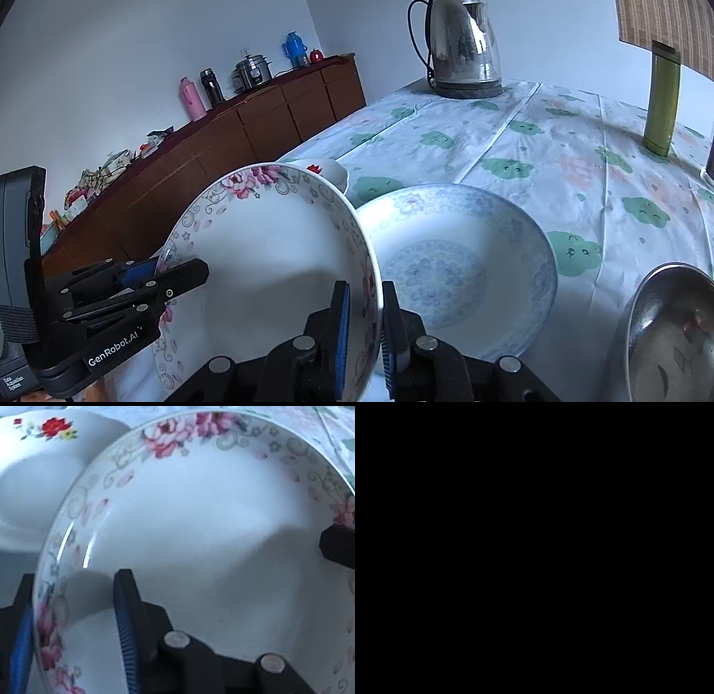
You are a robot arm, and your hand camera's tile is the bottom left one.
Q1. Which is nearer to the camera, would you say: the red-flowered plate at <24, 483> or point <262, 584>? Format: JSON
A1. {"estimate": "point <262, 584>"}

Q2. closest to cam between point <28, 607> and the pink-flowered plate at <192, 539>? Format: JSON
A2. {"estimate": "point <28, 607>"}

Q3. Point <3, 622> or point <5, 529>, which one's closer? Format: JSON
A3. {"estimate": "point <3, 622>"}

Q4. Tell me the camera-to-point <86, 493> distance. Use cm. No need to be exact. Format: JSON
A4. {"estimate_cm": 12}

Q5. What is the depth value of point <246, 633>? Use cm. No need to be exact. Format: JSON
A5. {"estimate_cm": 15}

